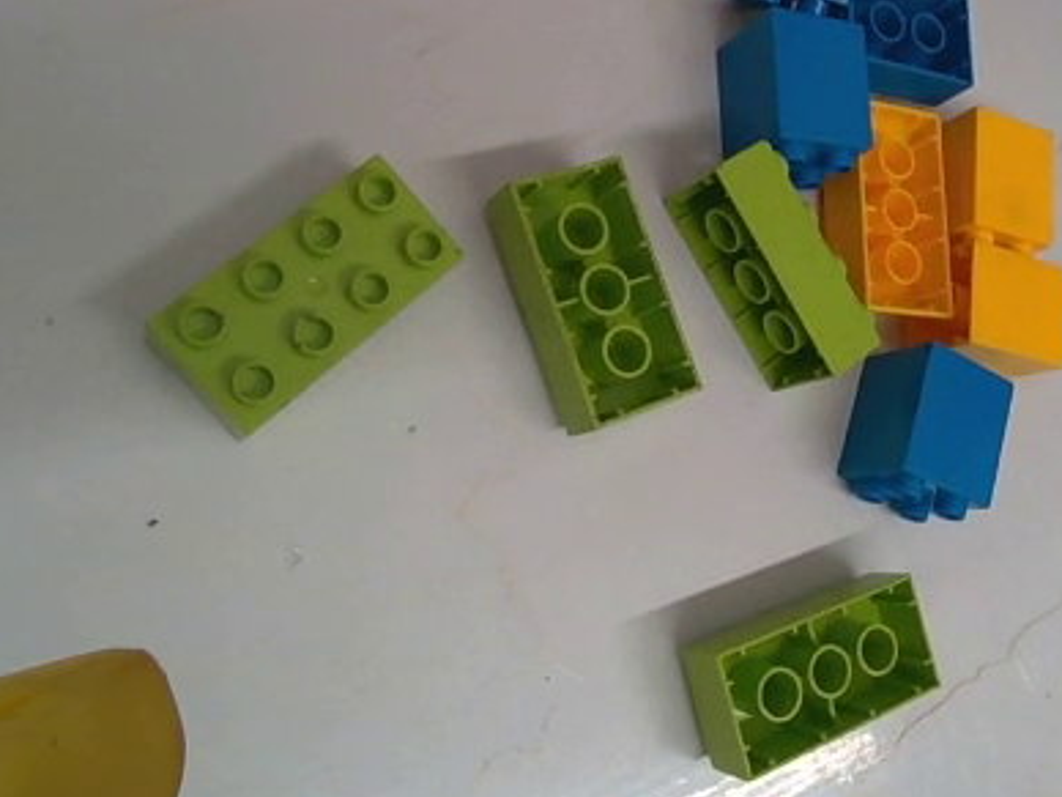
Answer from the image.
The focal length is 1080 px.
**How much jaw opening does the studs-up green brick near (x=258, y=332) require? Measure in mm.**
30 millimeters

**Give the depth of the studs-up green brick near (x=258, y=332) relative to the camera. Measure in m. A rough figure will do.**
0.23 meters

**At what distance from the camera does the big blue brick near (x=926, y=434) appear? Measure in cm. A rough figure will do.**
29 centimeters

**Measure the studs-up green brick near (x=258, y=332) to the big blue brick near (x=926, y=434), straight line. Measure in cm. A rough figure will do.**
17 centimeters

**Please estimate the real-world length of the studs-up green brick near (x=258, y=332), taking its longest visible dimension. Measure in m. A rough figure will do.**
0.06 meters

